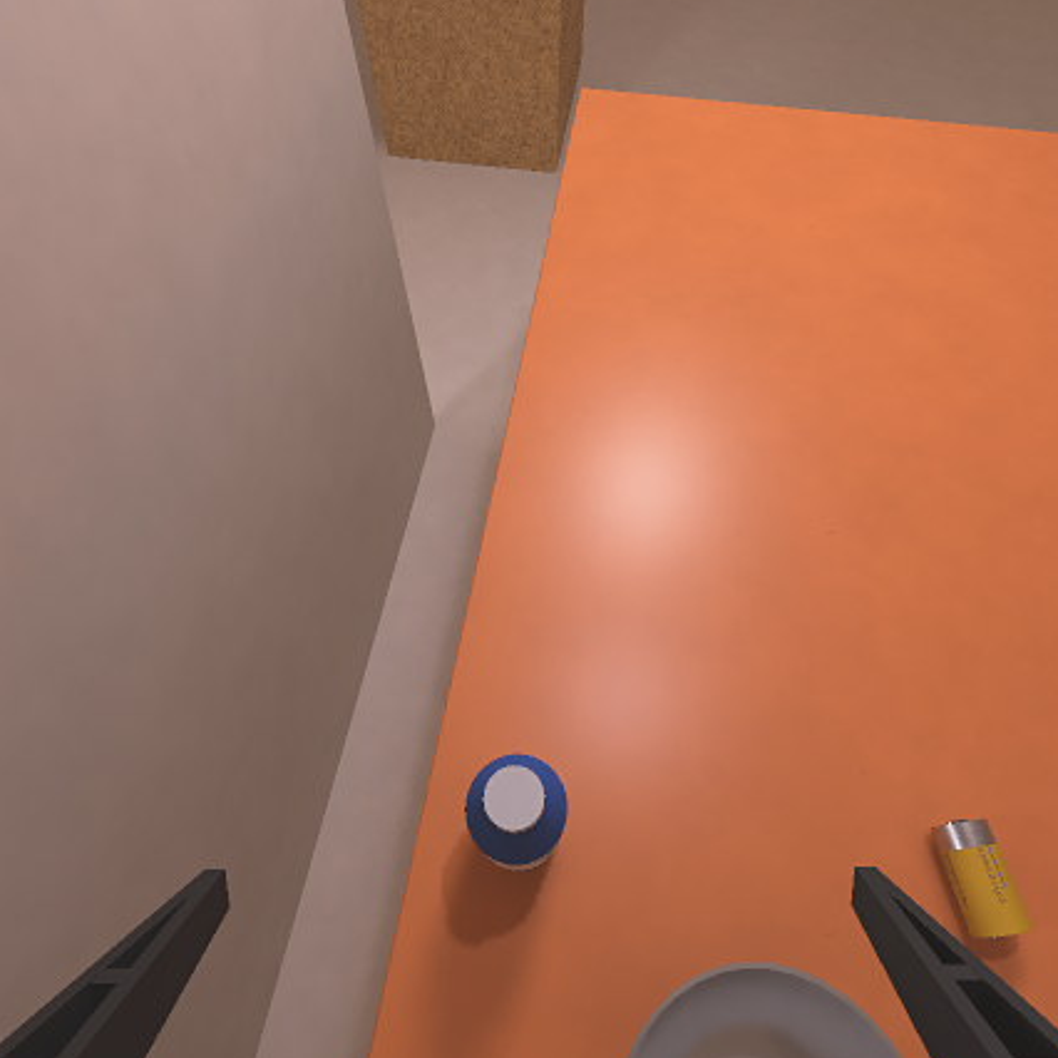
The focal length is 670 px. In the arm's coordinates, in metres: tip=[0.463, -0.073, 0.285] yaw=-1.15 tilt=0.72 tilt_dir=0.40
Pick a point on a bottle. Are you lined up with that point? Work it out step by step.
Bottle: at (517, 810)
Where the gripper would land, going straight down: (539, 900)
Gap right in the image: about -0.011 m
Gap up in the image: about 0.038 m
Image right, in the arm's axes = (cos(yaw), sin(yaw)) = (cos(-1.15), sin(-1.15)) = (0.408, -0.913)
Image up, in the arm's axes = (-sin(yaw), cos(yaw)) = (0.913, 0.408)
Move = gap right * image right + gap up * image up = -0.011 * (0.408, -0.913) + 0.038 * (0.913, 0.408) = (0.030, 0.026) m
Goal = tip + move = (0.463, -0.073) + (0.030, 0.026) = (0.493, -0.047) m
Length of the move = sqrt(0.030^2 + 0.026^2) = 0.040 m
Lined up (within 0.02 m)? 0.040 >= 0.02, so no
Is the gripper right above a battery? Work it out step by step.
Battery: at (982, 880)
Where the gripper would land, going straight down: (539, 900)
Gap right in the image: about 0.261 m
Gap up in the image: about 0.010 m
Image right, in the arm's axes = (cos(yaw), sin(yaw)) = (cos(-1.15), sin(-1.15)) = (0.408, -0.913)
Image up, in the arm's axes = (-sin(yaw), cos(yaw)) = (0.913, 0.408)
Move = gap right * image right + gap up * image up = 0.261 * (0.408, -0.913) + 0.010 * (0.913, 0.408) = (0.116, -0.234) m
Goal = tip + move = (0.463, -0.073) + (0.116, -0.234) = (0.579, -0.307) m
Length of the move = sqrt(0.116^2 + (-0.234)^2) = 0.261 m
Lined up (within 0.02 m)? 0.261 >= 0.02, so no
